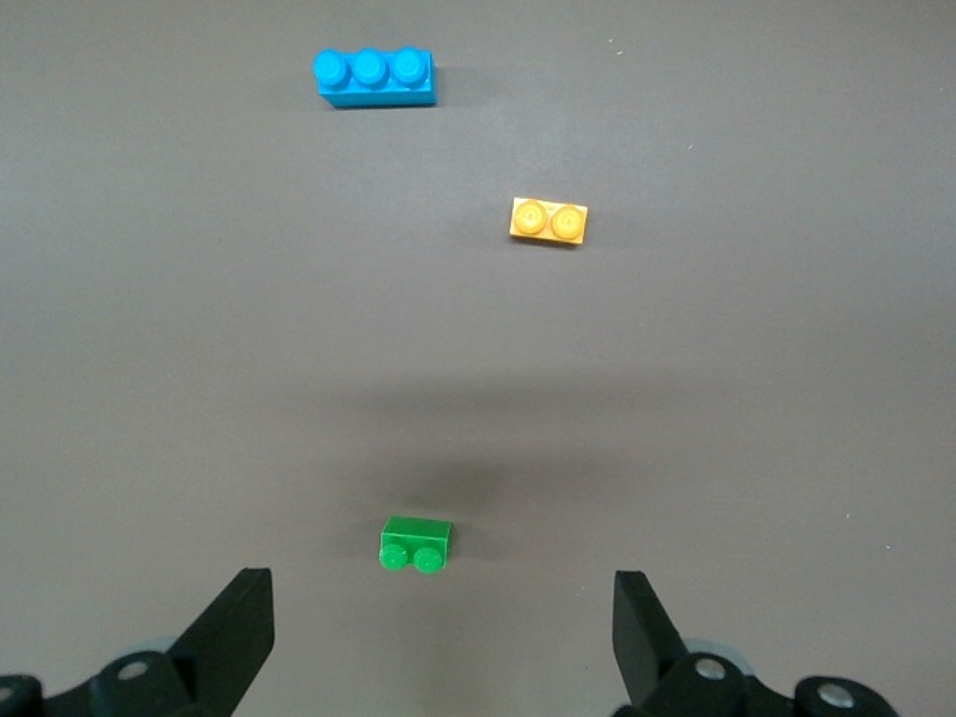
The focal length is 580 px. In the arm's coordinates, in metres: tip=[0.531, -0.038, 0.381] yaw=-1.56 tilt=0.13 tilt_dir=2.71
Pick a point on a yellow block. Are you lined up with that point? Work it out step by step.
Yellow block: pixel (535, 220)
Where the gripper would land: (494, 347)
Error right in the image ≈ 0.037 m
Error up in the image ≈ 0.113 m
Image right, in the arm's axes = (cos(yaw), sin(yaw)) = (cos(-1.56), sin(-1.56)) = (0.011, -1.000)
Image up, in the arm's axes = (-sin(yaw), cos(yaw)) = (1.000, 0.011)
Move = error right * image right + error up * image up = 0.037 * (0.011, -1.000) + 0.113 * (1.000, 0.011) = (0.113, -0.036) m
Goal = tip + move = (0.531, -0.038) + (0.113, -0.036) = (0.644, -0.074) m
Length of the move = sqrt(0.113^2 + (-0.036)^2) = 0.119 m
Lined up (within 0.02 m)? 0.119 >= 0.02, so no
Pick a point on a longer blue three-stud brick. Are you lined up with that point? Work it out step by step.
Longer blue three-stud brick: pixel (366, 78)
Where the gripper would land: (494, 347)
Error right in the image ≈ -0.098 m
Error up in the image ≈ 0.227 m
Image right, in the arm's axes = (cos(yaw), sin(yaw)) = (cos(-1.56), sin(-1.56)) = (0.011, -1.000)
Image up, in the arm's axes = (-sin(yaw), cos(yaw)) = (1.000, 0.011)
Move = error right * image right + error up * image up = -0.098 * (0.011, -1.000) + 0.227 * (1.000, 0.011) = (0.226, 0.100) m
Goal = tip + move = (0.531, -0.038) + (0.226, 0.100) = (0.757, 0.062) m
Length of the move = sqrt(0.226^2 + 0.100^2) = 0.247 m
Lined up (within 0.02 m)? 0.247 >= 0.02, so no
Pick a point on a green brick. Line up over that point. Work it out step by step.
Green brick: pixel (420, 541)
Where the gripper would land: (494, 347)
Error right in the image ≈ -0.071 m
Error up in the image ≈ -0.179 m
Image right, in the arm's axes = (cos(yaw), sin(yaw)) = (cos(-1.56), sin(-1.56)) = (0.011, -1.000)
Image up, in the arm's axes = (-sin(yaw), cos(yaw)) = (1.000, 0.011)
Move = error right * image right + error up * image up = -0.071 * (0.011, -1.000) + (-0.179) * (1.000, 0.011) = (-0.180, 0.069) m
Goal = tip + move = (0.531, -0.038) + (-0.180, 0.069) = (0.351, 0.031) m
Length of the move = sqrt((-0.180)^2 + 0.069^2) = 0.193 m
Lined up before moving (within 0.02 m)? 0.193 >= 0.02, so no
